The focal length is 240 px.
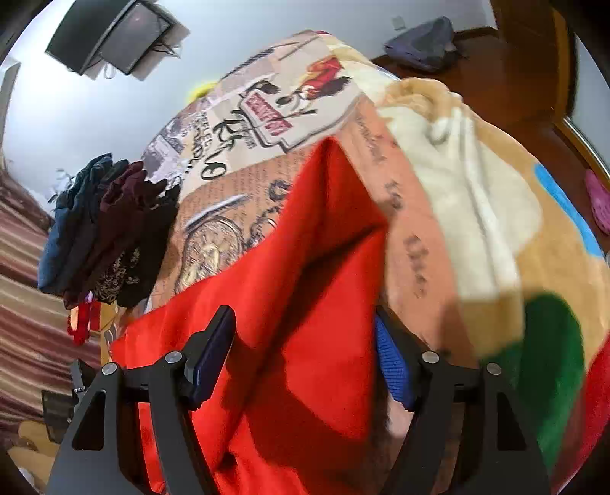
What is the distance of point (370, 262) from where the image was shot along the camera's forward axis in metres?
0.117

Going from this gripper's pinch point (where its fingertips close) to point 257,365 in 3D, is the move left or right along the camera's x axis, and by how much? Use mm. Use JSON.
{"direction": "left", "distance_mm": 21}

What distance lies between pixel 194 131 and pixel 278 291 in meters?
0.593

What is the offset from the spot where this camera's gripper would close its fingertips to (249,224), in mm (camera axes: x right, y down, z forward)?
(-55, -69, 137)

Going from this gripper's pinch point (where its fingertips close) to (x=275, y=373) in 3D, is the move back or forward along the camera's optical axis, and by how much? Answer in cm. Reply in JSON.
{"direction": "back", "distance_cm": 2.2}

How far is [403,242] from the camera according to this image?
0.388ft

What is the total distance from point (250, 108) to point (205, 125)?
0.134 m

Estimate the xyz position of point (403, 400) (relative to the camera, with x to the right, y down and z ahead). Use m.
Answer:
(0.036, 0.051, 0.063)

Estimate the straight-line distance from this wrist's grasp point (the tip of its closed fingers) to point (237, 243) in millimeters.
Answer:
154

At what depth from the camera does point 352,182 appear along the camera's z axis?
0.117m

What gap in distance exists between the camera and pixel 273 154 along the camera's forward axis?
11.91 inches

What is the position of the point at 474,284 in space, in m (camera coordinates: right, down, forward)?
(0.086, 0.015, 0.089)

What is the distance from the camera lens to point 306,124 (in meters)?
0.314

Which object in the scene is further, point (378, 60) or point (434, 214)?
point (378, 60)

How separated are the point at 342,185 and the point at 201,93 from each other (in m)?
1.423

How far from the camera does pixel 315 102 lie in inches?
13.44

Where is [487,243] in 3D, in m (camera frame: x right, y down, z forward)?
(0.106, -0.005, 0.099)

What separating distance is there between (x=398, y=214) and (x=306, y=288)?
0.069m

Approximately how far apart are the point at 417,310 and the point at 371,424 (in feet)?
0.190

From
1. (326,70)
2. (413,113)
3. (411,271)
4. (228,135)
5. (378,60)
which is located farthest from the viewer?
(378,60)

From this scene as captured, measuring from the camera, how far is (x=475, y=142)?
0.140 m

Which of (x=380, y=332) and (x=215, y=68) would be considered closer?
(x=380, y=332)

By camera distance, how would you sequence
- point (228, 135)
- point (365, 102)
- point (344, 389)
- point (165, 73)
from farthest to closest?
1. point (165, 73)
2. point (228, 135)
3. point (365, 102)
4. point (344, 389)

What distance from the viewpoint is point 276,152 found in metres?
0.302

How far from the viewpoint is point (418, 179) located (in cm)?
13.2

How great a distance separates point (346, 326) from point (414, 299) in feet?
0.117

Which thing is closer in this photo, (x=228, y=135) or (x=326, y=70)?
(x=326, y=70)
